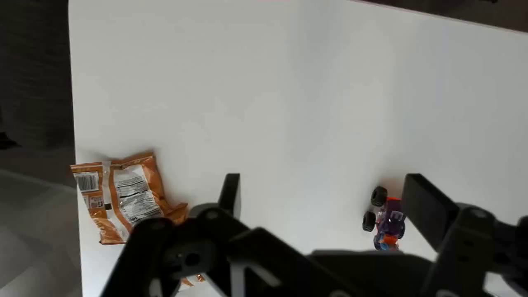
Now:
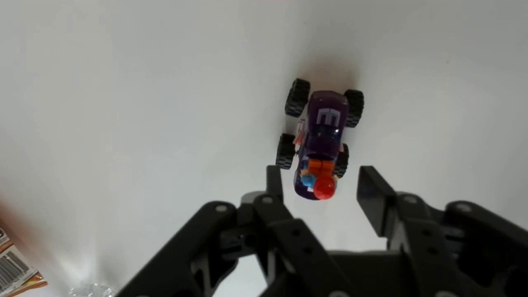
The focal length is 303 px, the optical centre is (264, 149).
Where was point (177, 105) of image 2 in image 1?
[308, 190]
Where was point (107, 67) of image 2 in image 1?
[273, 169]
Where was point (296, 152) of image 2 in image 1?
[376, 225]
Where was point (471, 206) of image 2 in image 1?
on the gripper
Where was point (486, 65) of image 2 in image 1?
[491, 186]
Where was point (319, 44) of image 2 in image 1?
[393, 167]
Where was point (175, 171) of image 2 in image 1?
[302, 223]
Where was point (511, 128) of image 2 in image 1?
[505, 219]
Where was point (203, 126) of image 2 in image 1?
[321, 202]
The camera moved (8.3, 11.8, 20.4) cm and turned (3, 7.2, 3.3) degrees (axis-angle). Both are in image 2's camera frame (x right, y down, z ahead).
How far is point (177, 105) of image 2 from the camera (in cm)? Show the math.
Match in image 1: (308, 190)
Lens distortion: small
Corrected for the turn = (308, 190) rotated by (-3, -7.2, -3.3) degrees = (273, 204)
Shift in y = 204 - 105 = 99 px
Pixels from centre = 204 - 149 = 55 px
Depth = (focal length × move down - pixels from centre × move ahead) / shift = (303 × 11.8 - 55 × 20.4) / 99 = (3575.4 - 1122) / 99 = 2453.4 / 99 = 24.8 cm
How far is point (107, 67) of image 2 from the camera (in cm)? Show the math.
Match in image 1: (273, 169)
Lens distortion: small
Corrected for the turn = (273, 169) rotated by (-3, -7.2, -3.3) degrees = (236, 186)
Shift in x = 236 - 107 = 129 px
Pixels from centre = 236 - 264 = -28 px
Depth = (focal length × move right - pixels from centre × move ahead) / shift = (303 × 8.3 - (-28) × 20.4) / 129 = (2514.9 - (-571.2)) / 129 = 3086.1 / 129 = 23.9 cm
